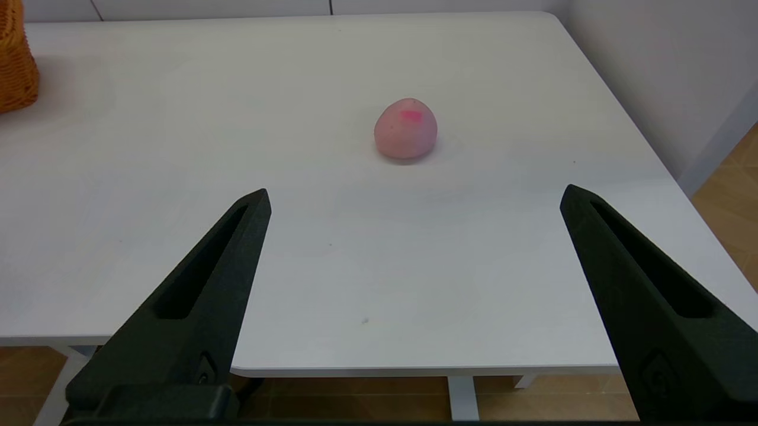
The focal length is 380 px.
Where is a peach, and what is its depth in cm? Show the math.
Position in the image: (405, 129)
Opposite edges: (374, 129), (437, 129)
Span in the image = 437 - 374 = 63 px
Actual span: about 6.2 cm
Distance from the camera = focal length * actual span / span in the image = 380 * 6.2 / 63 = 37.4 cm
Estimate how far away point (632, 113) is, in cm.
45.4
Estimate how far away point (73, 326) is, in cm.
27.3
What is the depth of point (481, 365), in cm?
24.8
